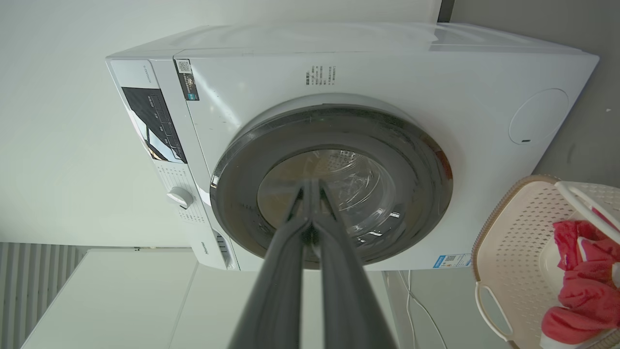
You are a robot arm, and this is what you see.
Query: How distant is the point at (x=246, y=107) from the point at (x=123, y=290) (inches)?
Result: 63.5
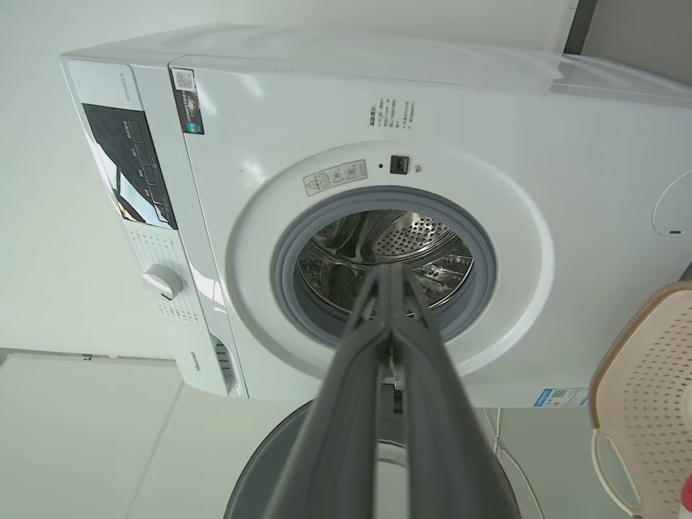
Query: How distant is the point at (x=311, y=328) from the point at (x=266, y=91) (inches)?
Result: 15.2
